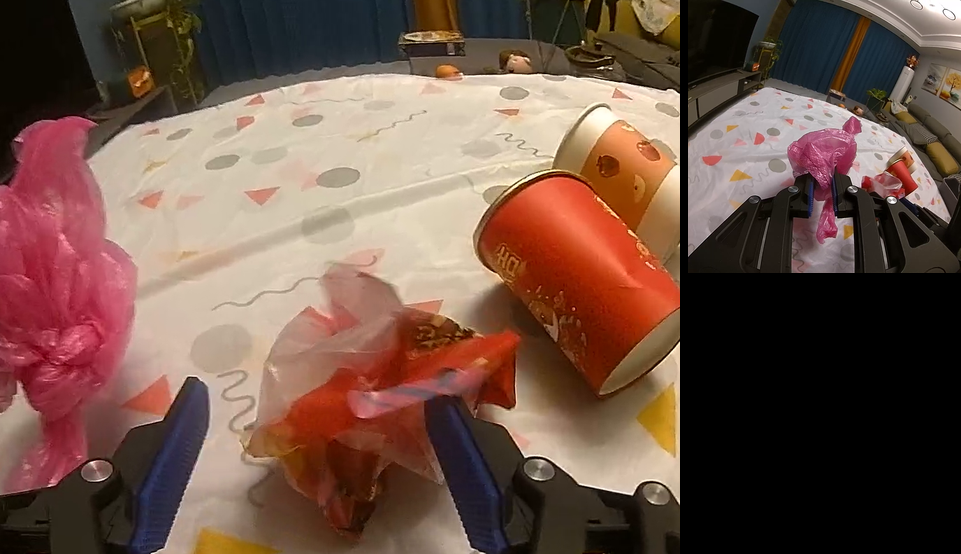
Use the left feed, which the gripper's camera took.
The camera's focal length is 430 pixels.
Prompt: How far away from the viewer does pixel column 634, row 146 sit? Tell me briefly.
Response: Pixel column 634, row 146 sits 7 inches from the camera.

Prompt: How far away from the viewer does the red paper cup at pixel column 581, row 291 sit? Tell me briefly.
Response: The red paper cup at pixel column 581, row 291 sits 6 inches from the camera.

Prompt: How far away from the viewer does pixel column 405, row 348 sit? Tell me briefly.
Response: Pixel column 405, row 348 sits 5 inches from the camera.

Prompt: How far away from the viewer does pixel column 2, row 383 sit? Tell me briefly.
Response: Pixel column 2, row 383 sits 4 inches from the camera.

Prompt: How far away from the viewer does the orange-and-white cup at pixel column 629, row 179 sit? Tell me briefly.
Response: The orange-and-white cup at pixel column 629, row 179 sits 7 inches from the camera.

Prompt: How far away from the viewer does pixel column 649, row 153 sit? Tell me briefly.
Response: Pixel column 649, row 153 sits 7 inches from the camera.

